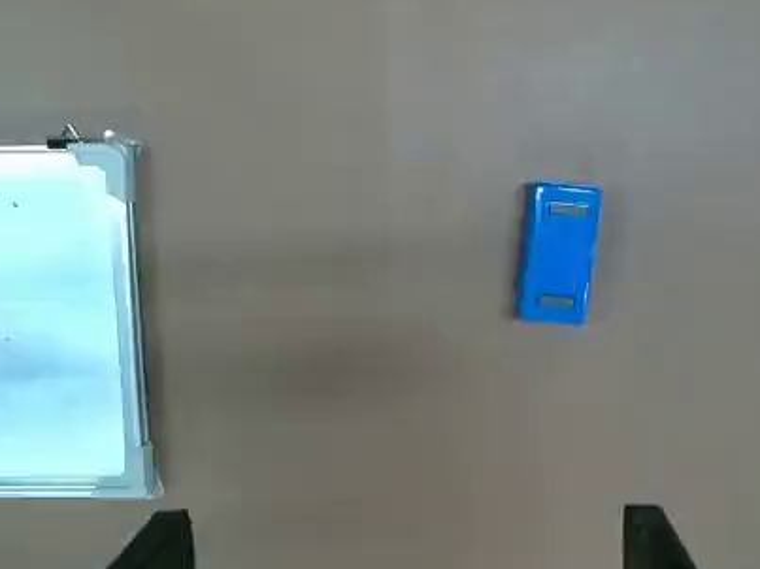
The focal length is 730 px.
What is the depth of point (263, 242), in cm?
59.6
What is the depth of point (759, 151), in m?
0.585
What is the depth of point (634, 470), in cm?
62.1
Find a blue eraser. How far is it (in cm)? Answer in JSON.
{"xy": [559, 210], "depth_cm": 55.6}
